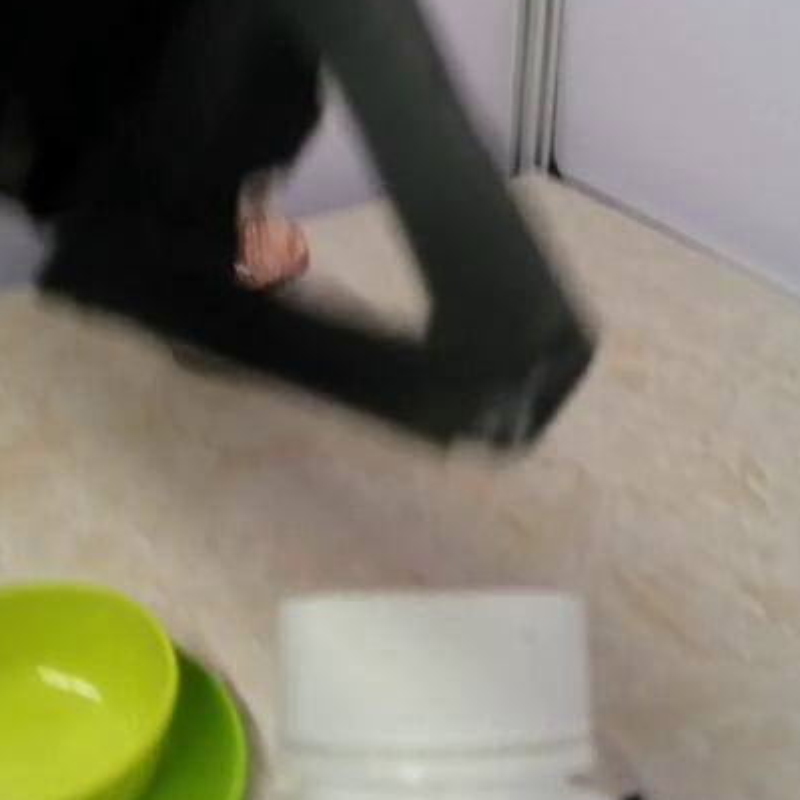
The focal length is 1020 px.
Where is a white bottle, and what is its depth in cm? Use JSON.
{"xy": [422, 698], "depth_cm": 7.6}
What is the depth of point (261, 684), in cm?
41.8
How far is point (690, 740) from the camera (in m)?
0.395
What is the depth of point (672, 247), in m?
0.827
